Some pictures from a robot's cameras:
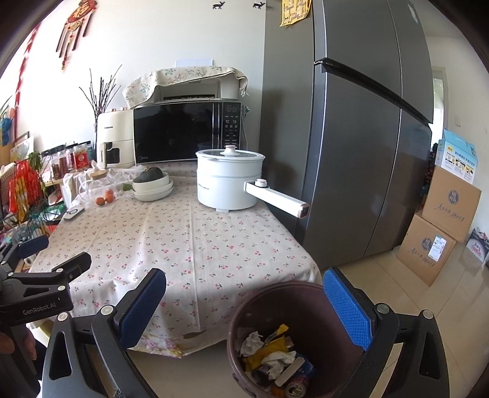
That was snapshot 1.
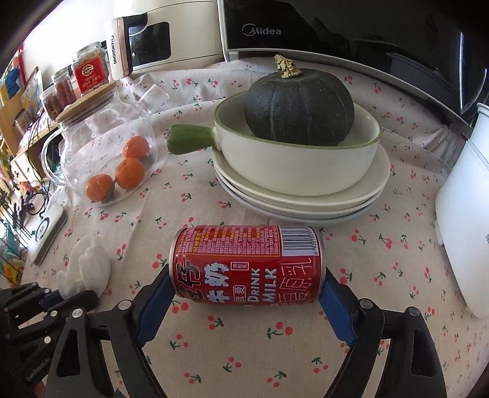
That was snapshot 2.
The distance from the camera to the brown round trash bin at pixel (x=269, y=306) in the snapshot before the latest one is 369 mm.
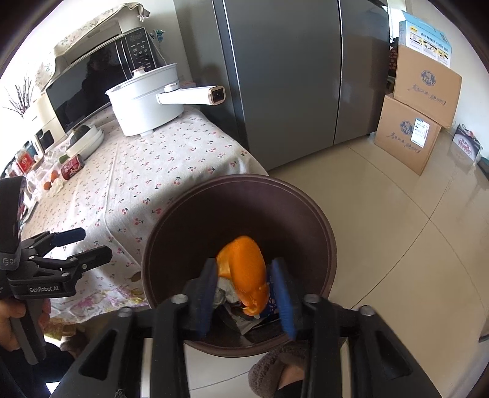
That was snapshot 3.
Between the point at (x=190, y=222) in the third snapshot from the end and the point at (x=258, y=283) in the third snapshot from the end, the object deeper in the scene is the point at (x=190, y=222) in the third snapshot from the end.
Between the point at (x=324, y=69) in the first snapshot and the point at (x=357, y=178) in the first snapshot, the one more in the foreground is the point at (x=324, y=69) in the first snapshot.
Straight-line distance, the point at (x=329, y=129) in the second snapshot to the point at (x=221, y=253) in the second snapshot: 111 mm.
